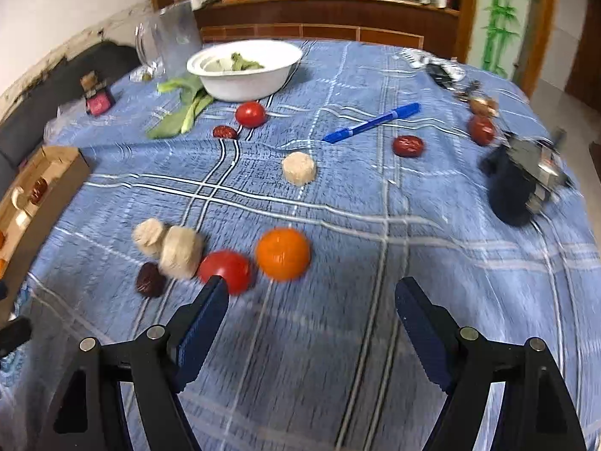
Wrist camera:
Q1. Give your best guess for how wide the orange seen at (283, 250) is.
A1. I'd estimate 3.3 centimetres.

Q2. From this vantage point, how far off is the orange seen at (283, 250)?
A2. Its depth is about 15.0 centimetres.

Q3. Q: distance between the tomato seen at (226, 263) and the blue pen seen at (403, 111)?
A3. I get 24.4 centimetres.

